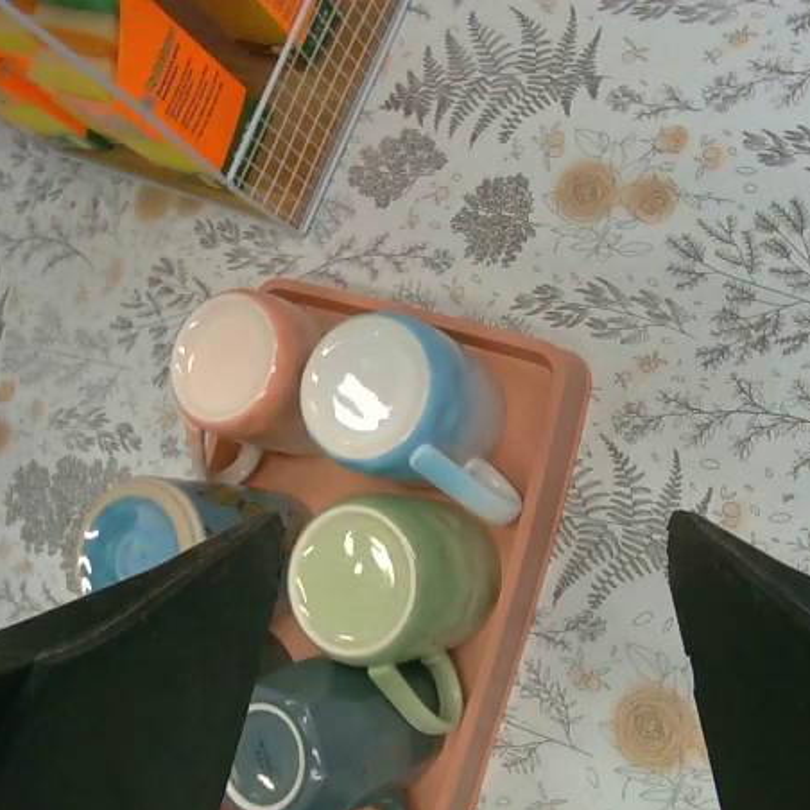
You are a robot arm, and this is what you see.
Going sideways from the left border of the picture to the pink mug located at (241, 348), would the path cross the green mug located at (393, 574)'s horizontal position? No
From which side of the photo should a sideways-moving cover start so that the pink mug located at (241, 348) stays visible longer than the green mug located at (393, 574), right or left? Right
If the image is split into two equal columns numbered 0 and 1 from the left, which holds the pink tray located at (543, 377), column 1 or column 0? Column 1
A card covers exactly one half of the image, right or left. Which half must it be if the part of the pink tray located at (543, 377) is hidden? Right
